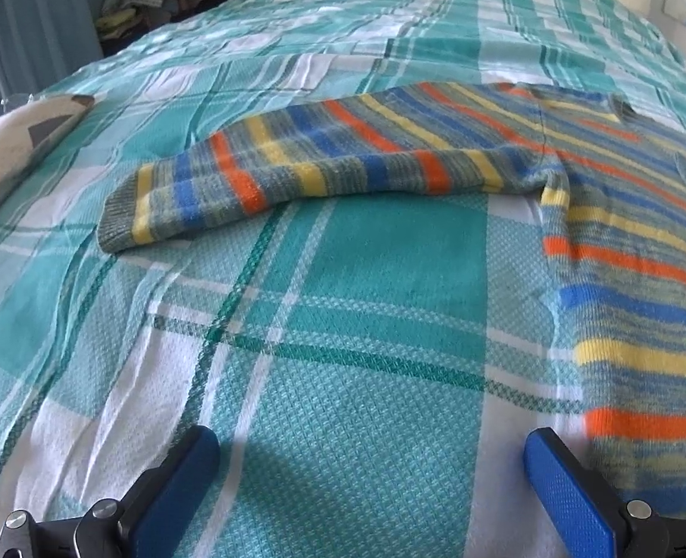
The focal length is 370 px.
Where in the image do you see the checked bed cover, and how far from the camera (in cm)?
(351,300), 13.6 cm

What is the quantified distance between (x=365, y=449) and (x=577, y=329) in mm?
92

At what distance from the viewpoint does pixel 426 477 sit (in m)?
0.093

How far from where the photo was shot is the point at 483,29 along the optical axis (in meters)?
0.480

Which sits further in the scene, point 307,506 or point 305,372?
point 305,372

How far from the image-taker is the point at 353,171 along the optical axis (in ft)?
0.554

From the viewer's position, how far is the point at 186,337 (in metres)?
0.131

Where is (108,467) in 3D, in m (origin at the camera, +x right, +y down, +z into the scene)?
(-0.084, 0.062, 0.097)

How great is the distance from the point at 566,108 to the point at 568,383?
253mm

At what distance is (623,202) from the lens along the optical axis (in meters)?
0.162

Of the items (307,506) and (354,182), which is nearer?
(307,506)

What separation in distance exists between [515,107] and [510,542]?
277 mm

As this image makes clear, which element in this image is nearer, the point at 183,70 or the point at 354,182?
the point at 354,182

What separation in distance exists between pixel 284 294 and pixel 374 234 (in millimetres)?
47

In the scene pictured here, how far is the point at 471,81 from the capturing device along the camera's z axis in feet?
0.922

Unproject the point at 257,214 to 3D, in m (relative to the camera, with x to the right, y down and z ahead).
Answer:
(-0.040, -0.031, 0.170)

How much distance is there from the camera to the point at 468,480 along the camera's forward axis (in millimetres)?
91

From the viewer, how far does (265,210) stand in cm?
17.1
